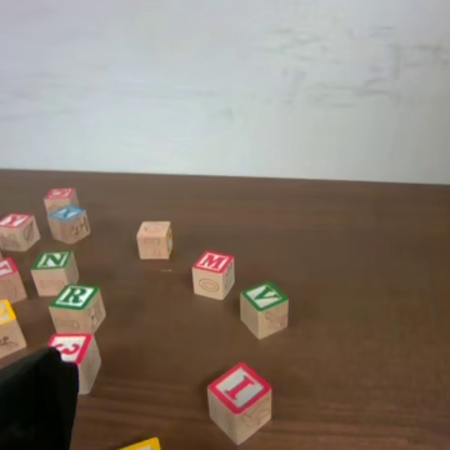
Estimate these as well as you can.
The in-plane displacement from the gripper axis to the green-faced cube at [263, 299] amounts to 0.2cm left and 12.4cm down.
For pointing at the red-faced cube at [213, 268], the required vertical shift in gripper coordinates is down.
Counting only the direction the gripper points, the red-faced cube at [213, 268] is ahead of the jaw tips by 24.8cm.
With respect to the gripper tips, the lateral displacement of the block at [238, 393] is 1.7cm left.
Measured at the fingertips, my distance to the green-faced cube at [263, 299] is 24.1cm.
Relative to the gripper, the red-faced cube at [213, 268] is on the left.
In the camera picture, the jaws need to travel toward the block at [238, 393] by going down.
